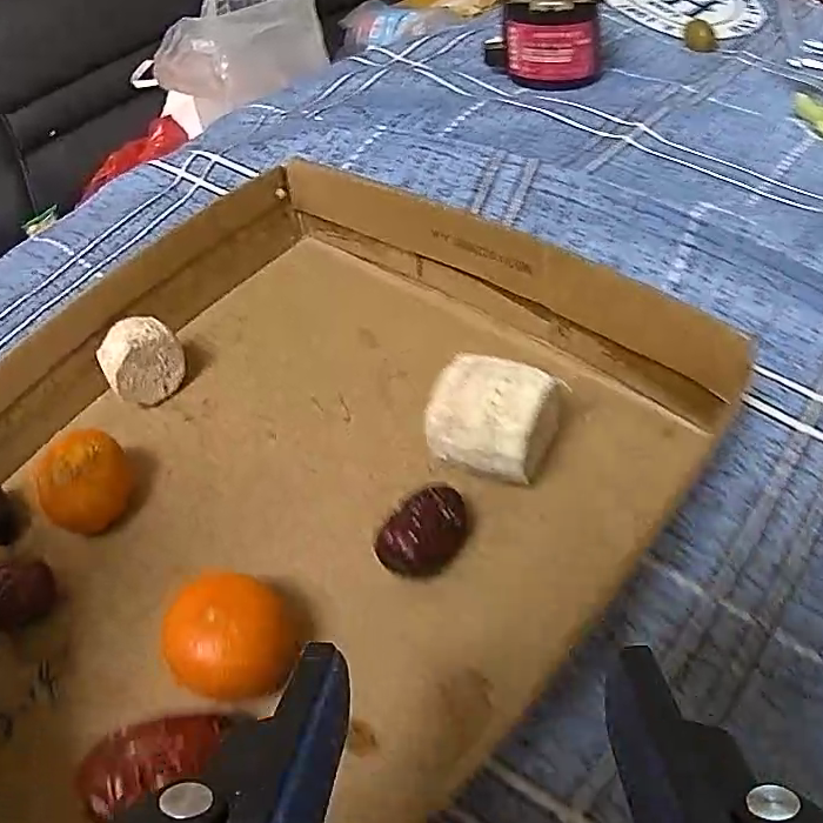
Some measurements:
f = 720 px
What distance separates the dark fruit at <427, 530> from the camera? Roughly 186 millimeters.
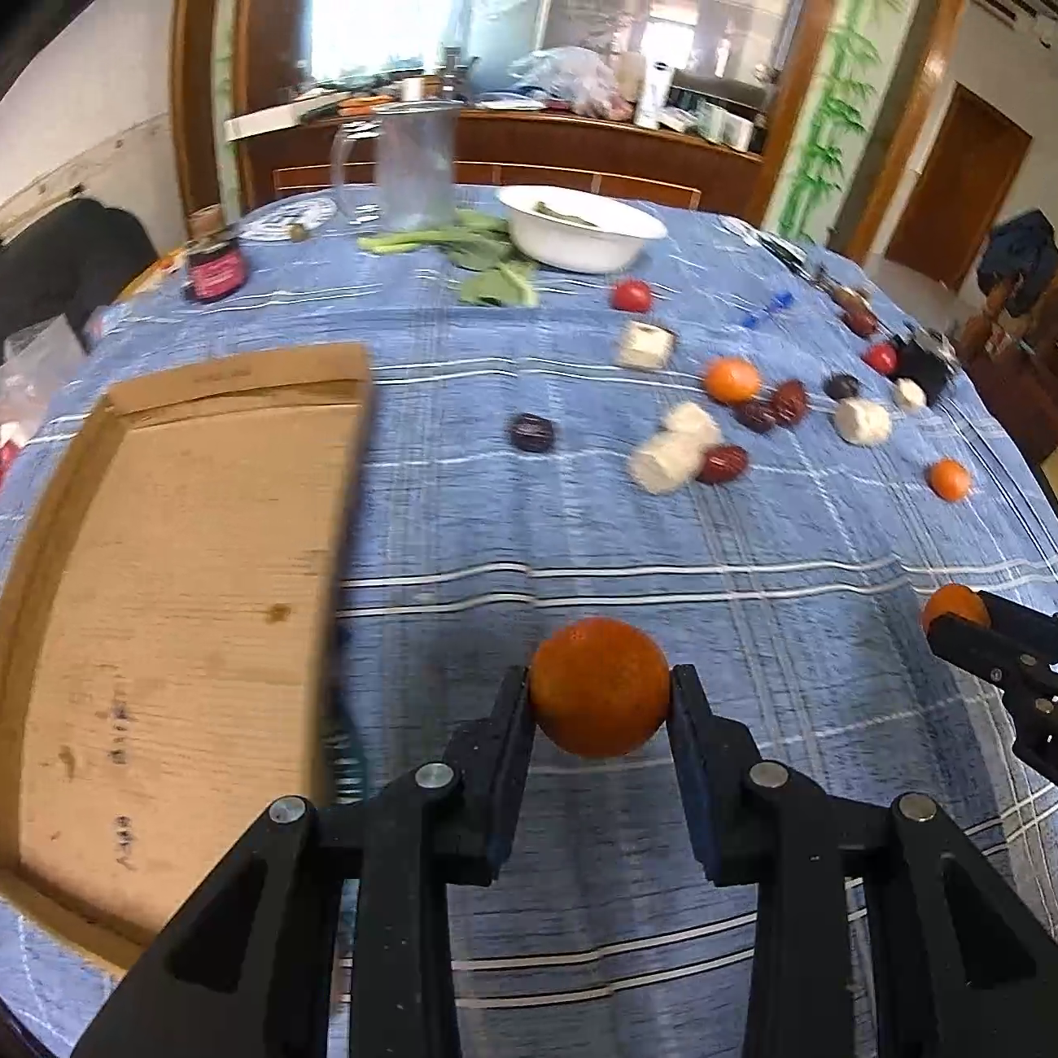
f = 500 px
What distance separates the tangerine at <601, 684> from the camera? Roughly 103 millimeters.
